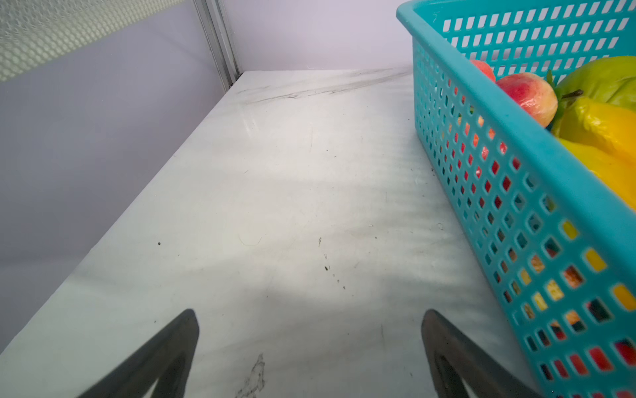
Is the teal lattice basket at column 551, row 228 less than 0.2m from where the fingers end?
yes
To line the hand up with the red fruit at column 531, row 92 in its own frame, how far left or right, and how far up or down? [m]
right: 0.190m; up: 0.076m
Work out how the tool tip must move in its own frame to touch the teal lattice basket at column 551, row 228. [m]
right: 0.092m; up: 0.039m; forward: 0.008m
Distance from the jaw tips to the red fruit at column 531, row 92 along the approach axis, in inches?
5.7in
